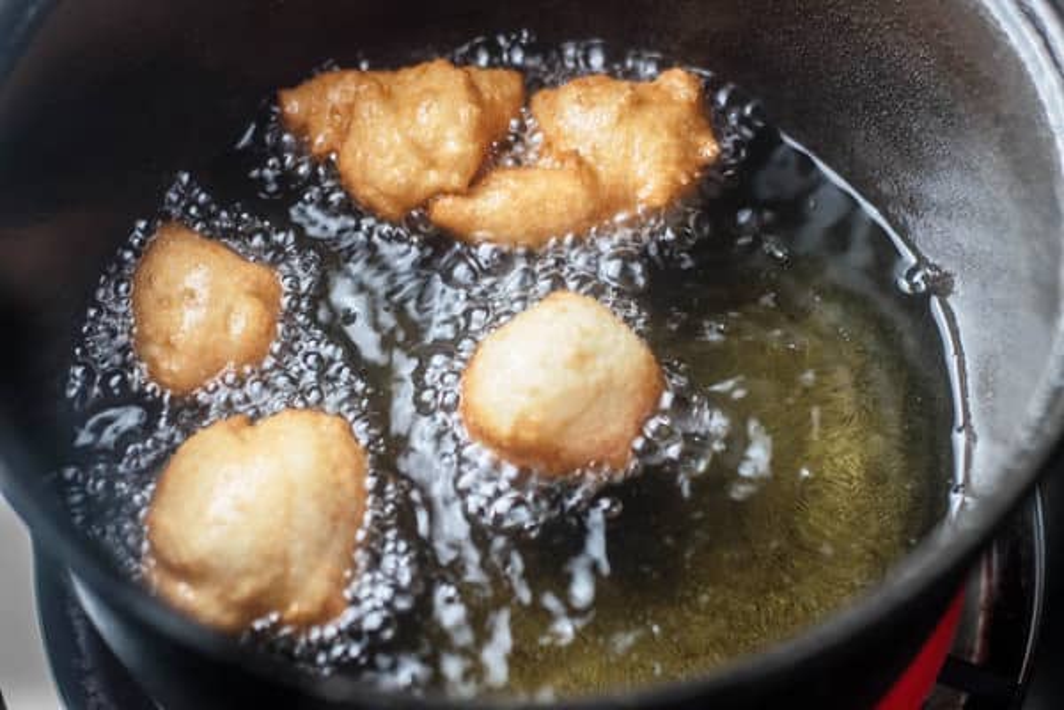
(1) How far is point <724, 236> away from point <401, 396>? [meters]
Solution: 0.093 m
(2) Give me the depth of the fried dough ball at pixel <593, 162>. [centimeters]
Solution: 47.6 cm
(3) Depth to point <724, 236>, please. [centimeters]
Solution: 47.8 cm
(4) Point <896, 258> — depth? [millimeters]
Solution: 487 mm
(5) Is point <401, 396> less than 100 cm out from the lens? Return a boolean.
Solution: true
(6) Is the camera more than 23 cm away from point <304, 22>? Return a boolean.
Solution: true
